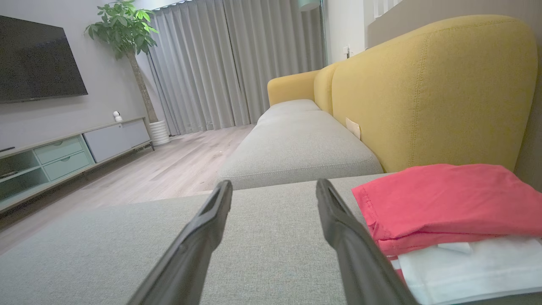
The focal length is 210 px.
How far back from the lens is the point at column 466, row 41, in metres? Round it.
About 0.43 metres.

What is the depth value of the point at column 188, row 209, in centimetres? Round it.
About 42 centimetres.

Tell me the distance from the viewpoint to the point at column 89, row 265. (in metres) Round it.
About 0.31 metres.

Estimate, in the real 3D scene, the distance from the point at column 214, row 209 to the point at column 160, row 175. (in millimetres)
About 2061 millimetres.

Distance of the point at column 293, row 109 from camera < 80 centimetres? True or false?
False.

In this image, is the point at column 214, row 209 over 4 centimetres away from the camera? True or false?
True.

